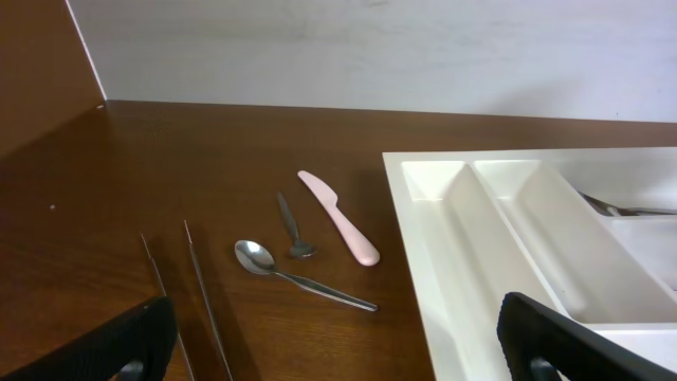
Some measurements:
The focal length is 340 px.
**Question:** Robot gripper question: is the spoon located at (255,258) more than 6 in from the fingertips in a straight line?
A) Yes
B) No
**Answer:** A

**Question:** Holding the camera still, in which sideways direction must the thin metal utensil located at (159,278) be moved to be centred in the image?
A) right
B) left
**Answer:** A

